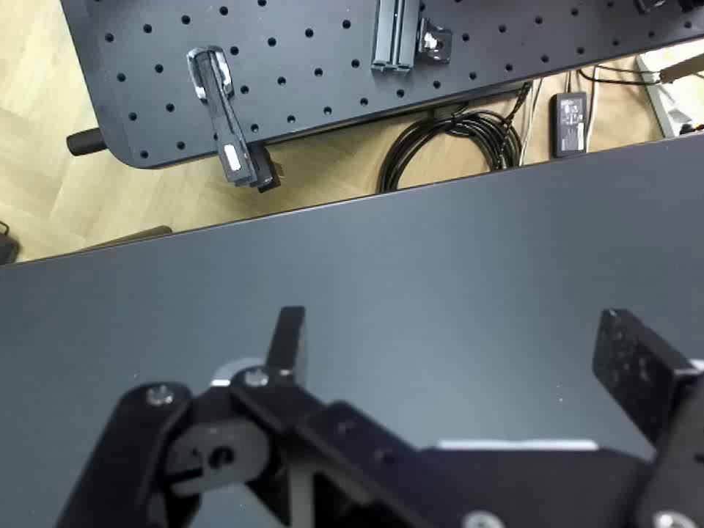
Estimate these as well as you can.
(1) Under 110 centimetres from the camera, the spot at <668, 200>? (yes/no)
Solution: Yes.
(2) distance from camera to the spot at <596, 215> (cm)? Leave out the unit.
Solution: 46.5
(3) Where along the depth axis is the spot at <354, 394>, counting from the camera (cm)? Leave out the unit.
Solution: 48.2
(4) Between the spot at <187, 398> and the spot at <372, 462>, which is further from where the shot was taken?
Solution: spot at <187, 398>
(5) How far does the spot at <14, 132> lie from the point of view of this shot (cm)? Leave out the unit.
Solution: 116.1
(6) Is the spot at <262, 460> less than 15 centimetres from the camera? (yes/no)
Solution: Yes.
